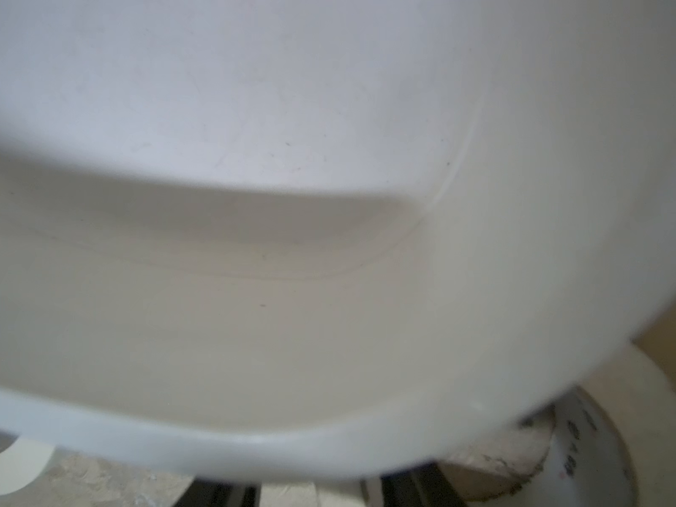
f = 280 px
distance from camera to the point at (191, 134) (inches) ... 5
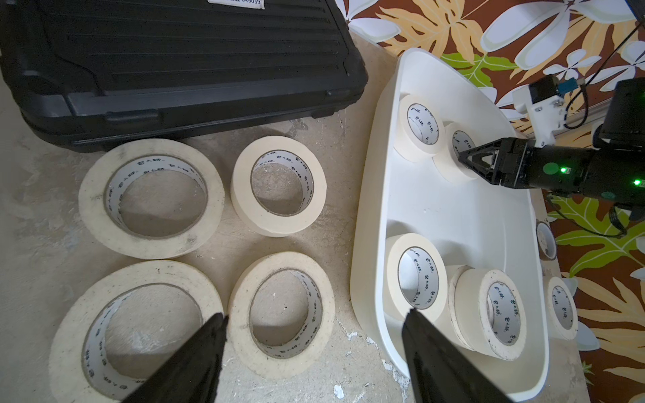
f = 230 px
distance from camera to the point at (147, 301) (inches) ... 9
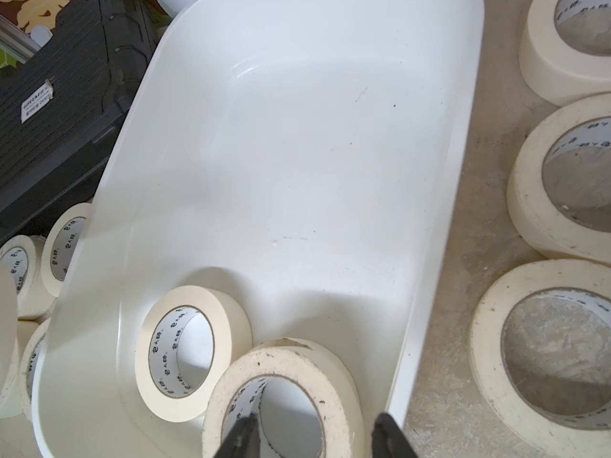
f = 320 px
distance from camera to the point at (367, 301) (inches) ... 11
